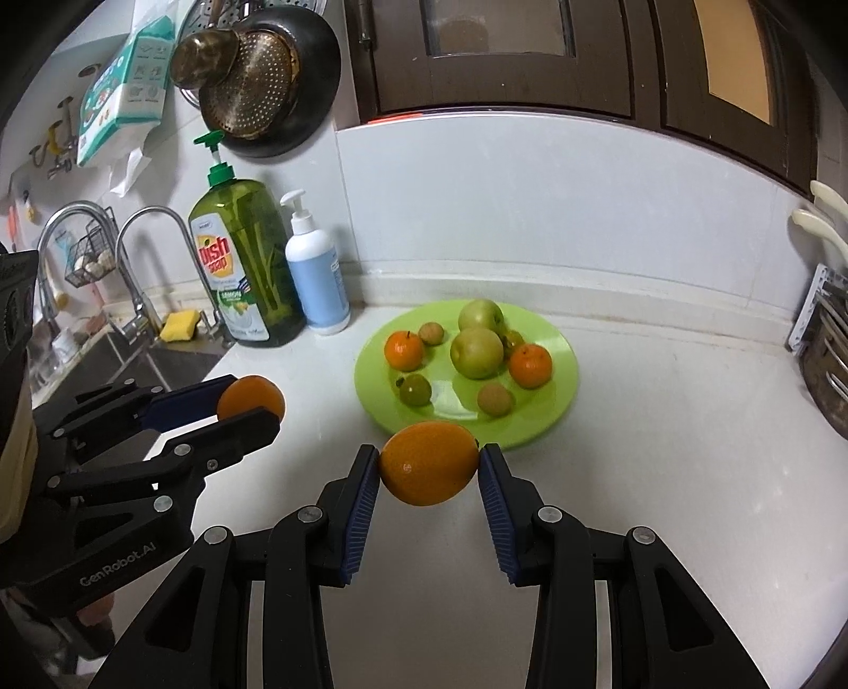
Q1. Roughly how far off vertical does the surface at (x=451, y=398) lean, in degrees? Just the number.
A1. 89

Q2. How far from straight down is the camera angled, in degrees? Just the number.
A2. 53

